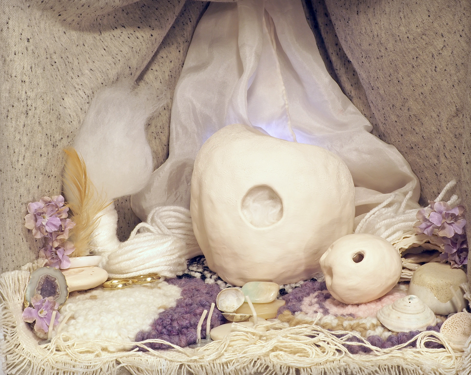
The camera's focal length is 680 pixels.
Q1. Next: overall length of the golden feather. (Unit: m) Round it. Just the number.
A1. 0.10

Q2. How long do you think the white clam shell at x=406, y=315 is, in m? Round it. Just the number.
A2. 0.05

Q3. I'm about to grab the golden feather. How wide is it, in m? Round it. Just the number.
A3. 0.04

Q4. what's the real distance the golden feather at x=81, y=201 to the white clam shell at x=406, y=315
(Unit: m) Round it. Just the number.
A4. 0.32

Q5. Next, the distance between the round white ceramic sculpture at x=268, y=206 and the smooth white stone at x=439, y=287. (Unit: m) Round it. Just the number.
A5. 0.17

